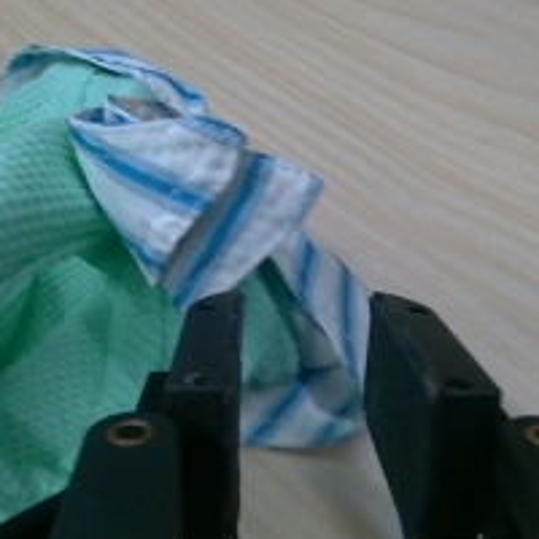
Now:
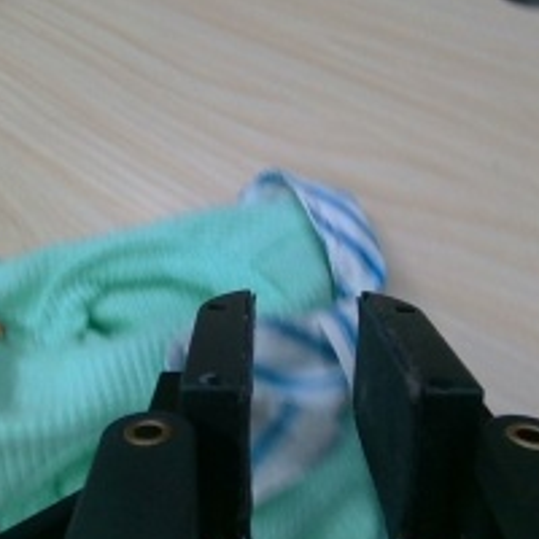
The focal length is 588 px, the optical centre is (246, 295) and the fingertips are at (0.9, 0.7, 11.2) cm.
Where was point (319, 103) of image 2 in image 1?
[515, 39]
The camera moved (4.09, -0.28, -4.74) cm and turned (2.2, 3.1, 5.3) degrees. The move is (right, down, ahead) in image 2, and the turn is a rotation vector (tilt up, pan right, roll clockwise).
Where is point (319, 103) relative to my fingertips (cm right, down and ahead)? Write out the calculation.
In image 1: (515, 39)
Lens distortion: small
With the camera's turn undone = (515, 39) rotated by (-2.2, -3.1, -5.3) degrees = (451, 49)
Shift in x = 451 - 319 = 132 px
Pixels from centre = 451 - 246 = 205 px
Depth = (focal length × move right - pixels from centre × move ahead) / shift = (588 × 4.09 - 205 × (-4.74)) / 132 = (2404.92 - (-971.7)) / 132 = 3376.62 / 132 = 25.6 cm
Right of the camera = (x - centre x) × depth / focal length = (319 - 246) × 25.6 / 588 = 3.2 cm
Down from the camera = (y - centre y) × depth / focal length = (103 - 295) × 25.6 / 588 = -8.4 cm
From the fingertips = (right, down, depth) - fingertips = (3.2, -8.4, 25.6) - (0.9, 0.7, 11.2) = (2.3, -9.1, 14.4) cm
Between the fingers? no
